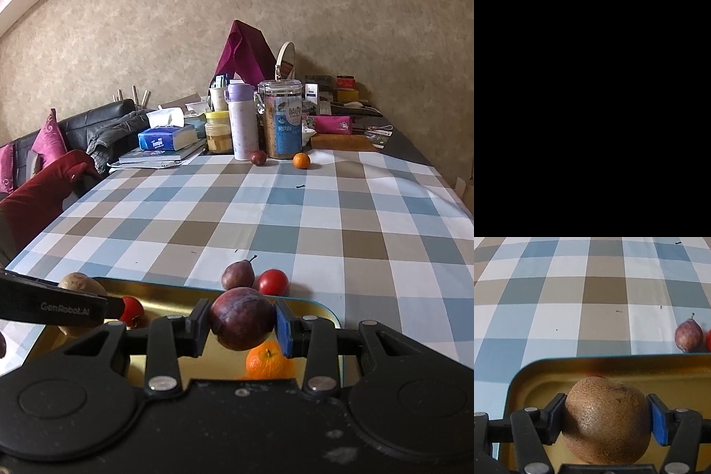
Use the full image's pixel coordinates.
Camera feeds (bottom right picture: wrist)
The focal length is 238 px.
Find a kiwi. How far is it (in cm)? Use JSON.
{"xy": [606, 422], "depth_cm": 11.5}
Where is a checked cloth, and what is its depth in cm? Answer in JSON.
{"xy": [593, 269], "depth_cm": 38.3}
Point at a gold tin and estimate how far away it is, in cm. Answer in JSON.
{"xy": [670, 372], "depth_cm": 25.4}
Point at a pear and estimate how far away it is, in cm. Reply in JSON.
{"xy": [688, 336], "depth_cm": 26.3}
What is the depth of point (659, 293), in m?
0.350
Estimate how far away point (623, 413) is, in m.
0.118
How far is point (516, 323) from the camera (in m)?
0.305
